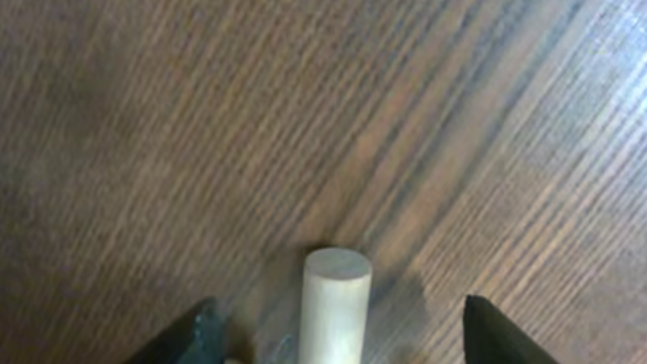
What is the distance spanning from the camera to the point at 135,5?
100mm

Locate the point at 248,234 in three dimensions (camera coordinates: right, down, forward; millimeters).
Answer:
(-19, 13, 110)

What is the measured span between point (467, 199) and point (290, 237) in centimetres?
4.5

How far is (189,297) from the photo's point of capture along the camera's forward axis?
0.116 meters

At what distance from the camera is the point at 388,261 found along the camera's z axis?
0.109 m

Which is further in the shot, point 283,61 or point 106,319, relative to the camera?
point 106,319

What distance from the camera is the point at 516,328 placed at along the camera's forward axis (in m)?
0.077

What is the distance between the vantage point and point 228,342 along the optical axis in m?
0.118

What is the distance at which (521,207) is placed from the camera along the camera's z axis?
0.102 m

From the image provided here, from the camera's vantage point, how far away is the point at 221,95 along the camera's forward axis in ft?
0.337

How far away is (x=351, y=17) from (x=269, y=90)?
2.5cm

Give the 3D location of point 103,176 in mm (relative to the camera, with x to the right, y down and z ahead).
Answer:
(-56, -1, 111)

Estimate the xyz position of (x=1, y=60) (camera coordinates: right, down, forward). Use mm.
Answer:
(-80, -30, 106)

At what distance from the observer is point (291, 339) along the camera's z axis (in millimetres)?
116

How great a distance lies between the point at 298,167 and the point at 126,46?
0.050 meters

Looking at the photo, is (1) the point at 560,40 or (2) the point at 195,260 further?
(2) the point at 195,260

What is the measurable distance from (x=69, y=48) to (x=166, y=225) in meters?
0.049

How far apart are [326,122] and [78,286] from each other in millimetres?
82

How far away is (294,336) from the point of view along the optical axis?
116 mm

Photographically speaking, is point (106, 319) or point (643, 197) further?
point (106, 319)

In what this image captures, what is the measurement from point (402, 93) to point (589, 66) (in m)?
0.042
